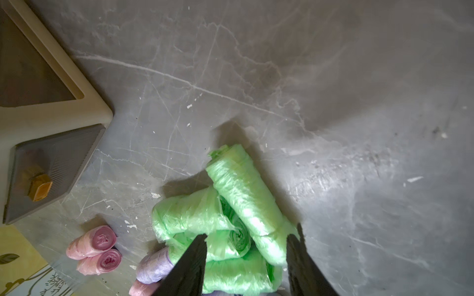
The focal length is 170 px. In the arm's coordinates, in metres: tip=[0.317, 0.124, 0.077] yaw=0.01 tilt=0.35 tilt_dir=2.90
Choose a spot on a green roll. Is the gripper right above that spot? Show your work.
Green roll: at (239, 184)
Spot straight below the gripper: (263, 191)
Offset right in the image ≈ -0.018 m
Offset up in the image ≈ 0.007 m
Image right, in the arm's axes = (cos(yaw), sin(yaw)) = (cos(0.01), sin(0.01)) = (1.000, 0.010)
Image up, in the arm's axes = (-sin(yaw), cos(yaw)) = (-0.010, 1.000)
Move = offset right × image right + offset up × image up = -0.018 × (1.000, 0.010) + 0.007 × (-0.010, 1.000) = (-0.018, 0.007) m
Target = tip + move = (0.317, 0.124) + (-0.018, 0.007) = (0.299, 0.131) m
Length of the move = √((-0.018)² + 0.007²) = 0.019 m
Lined up (within 0.02 m)? 0.019 < 0.02, so yes
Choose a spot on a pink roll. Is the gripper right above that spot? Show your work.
Pink roll: at (97, 241)
Spot straight below the gripper: (263, 191)
Offset right in the image ≈ -0.275 m
Offset up in the image ≈ -0.157 m
Image right, in the arm's axes = (cos(yaw), sin(yaw)) = (cos(0.01), sin(0.01)) = (1.000, 0.010)
Image up, in the arm's axes = (-sin(yaw), cos(yaw)) = (-0.010, 1.000)
Move = offset right × image right + offset up × image up = -0.275 × (1.000, 0.010) + (-0.157) × (-0.010, 1.000) = (-0.273, -0.160) m
Target = tip + move = (0.317, 0.124) + (-0.273, -0.160) = (0.044, -0.036) m
Length of the move = √((-0.273)² + (-0.160)²) = 0.316 m
Lined up (within 0.02 m)? 0.316 ≥ 0.02, so no
